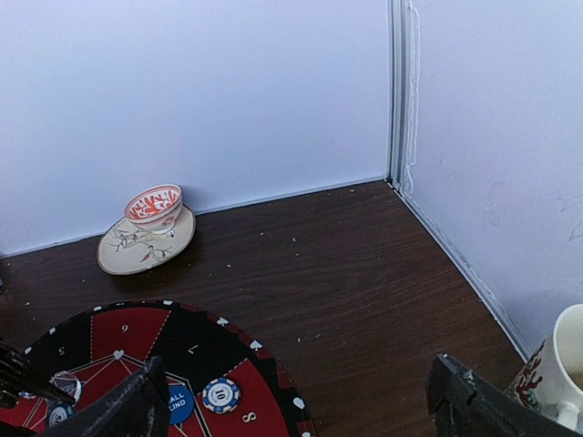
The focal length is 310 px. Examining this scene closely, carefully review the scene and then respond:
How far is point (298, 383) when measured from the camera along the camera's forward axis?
302mm

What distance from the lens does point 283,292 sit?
41.3 centimetres

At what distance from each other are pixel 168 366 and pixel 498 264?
18.69 inches

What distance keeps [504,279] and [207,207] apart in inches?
21.76

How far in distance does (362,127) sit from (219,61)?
30.0 centimetres

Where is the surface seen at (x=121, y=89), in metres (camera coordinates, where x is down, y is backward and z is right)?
(-0.221, -0.452, -0.306)

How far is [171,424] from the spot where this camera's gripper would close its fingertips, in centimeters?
27.5

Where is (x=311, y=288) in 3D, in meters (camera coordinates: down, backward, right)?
(0.099, -0.414, 0.020)

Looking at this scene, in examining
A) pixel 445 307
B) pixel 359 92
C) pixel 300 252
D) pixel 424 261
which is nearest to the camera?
pixel 445 307

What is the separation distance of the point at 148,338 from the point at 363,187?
1.557 feet

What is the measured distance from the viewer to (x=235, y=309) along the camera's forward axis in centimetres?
39.5

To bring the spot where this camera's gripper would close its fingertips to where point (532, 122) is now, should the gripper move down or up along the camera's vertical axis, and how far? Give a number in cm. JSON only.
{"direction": "up", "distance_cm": 16.5}

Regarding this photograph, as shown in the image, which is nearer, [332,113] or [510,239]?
[510,239]

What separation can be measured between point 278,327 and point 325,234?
0.617 ft

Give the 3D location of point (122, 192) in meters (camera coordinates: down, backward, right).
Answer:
(-0.047, -0.555, -0.350)

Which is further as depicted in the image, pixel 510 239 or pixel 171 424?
pixel 510 239

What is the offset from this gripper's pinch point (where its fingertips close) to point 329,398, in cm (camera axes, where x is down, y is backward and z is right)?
(13.7, -19.2, 3.3)

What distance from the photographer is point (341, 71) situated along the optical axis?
1.702 feet

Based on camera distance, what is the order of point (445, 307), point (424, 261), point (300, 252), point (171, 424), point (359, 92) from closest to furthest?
point (171, 424), point (445, 307), point (424, 261), point (300, 252), point (359, 92)

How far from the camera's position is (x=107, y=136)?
1.600ft

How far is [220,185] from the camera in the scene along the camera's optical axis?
1.950 ft

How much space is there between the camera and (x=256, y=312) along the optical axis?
0.389 meters

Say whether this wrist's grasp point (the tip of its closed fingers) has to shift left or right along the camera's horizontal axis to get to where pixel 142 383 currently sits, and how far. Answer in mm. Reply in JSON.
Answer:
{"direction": "left", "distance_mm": 47}

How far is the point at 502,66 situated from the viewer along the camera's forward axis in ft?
0.980

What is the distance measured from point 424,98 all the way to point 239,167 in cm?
37.0

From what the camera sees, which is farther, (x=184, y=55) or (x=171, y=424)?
(x=184, y=55)

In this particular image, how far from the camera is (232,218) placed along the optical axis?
0.571 metres
